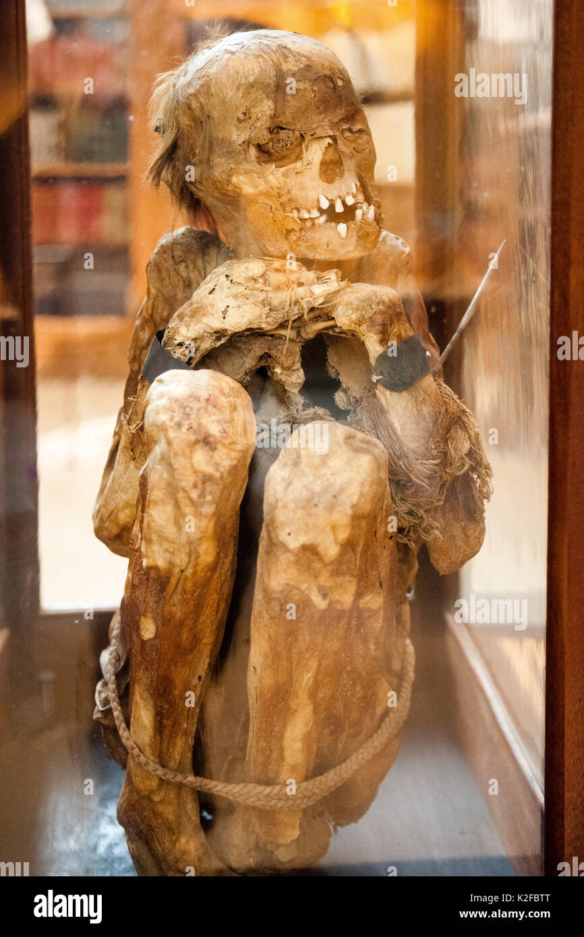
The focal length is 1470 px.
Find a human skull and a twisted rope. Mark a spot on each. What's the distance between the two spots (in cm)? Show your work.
Human skull: pixel (270, 146), depth ≈ 120.5 cm
Twisted rope: pixel (272, 790), depth ≈ 119.9 cm
Difference across the image ≈ 52.8 cm
Depth difference = 120.5 - 119.9 = 0.6 cm
Total distance = sqrt(difference across the image^2 + depth difference^2) = sqrt(52.8^2 + 0.6^2) = 52.8 cm
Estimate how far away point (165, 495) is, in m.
1.16
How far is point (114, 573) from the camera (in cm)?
140.0
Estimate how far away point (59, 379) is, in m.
1.38
